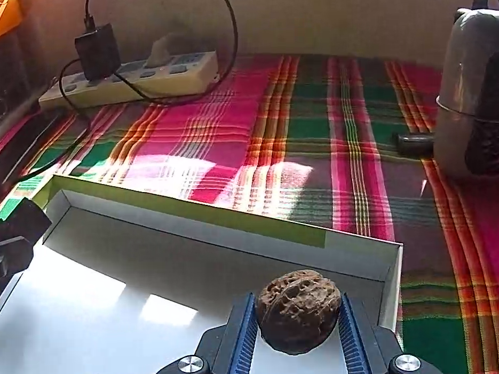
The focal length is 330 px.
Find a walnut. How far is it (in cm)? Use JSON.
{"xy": [298, 308], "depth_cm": 10.5}
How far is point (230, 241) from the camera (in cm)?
18.7
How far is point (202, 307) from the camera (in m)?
0.168
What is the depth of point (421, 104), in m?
0.321
